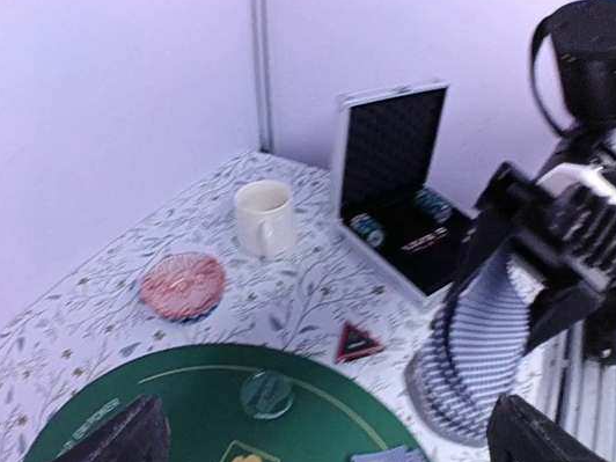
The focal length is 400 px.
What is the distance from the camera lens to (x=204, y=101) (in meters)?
0.745

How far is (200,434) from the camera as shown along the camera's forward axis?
387 millimetres

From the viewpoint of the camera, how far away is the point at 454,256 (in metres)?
0.588

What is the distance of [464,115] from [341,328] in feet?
1.475

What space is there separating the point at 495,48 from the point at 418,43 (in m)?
0.140

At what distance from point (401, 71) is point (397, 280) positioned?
39.9 cm

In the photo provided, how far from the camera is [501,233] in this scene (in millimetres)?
191

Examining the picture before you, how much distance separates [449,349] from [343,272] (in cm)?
43.7

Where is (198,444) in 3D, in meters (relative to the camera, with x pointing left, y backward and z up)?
(0.121, -0.377, -0.232)

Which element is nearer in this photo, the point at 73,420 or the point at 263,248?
the point at 73,420

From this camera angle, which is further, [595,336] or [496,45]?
[496,45]

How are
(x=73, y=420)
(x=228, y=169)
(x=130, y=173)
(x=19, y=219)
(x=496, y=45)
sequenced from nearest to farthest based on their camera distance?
(x=73, y=420) < (x=19, y=219) < (x=496, y=45) < (x=130, y=173) < (x=228, y=169)

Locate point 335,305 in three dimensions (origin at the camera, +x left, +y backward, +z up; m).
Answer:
(-0.037, -0.538, -0.102)

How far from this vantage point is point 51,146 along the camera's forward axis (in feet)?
1.626

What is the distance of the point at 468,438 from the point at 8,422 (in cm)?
53.4

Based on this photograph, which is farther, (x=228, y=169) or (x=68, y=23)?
(x=228, y=169)

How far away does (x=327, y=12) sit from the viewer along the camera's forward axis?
691mm

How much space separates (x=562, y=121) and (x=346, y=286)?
47.0cm

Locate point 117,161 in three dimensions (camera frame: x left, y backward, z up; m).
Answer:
(0.326, -0.614, 0.116)

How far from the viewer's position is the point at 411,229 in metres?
0.639

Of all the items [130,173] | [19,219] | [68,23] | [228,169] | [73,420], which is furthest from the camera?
[228,169]

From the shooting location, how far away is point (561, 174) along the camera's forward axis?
0.540 ft

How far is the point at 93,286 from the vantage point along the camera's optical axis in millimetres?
569
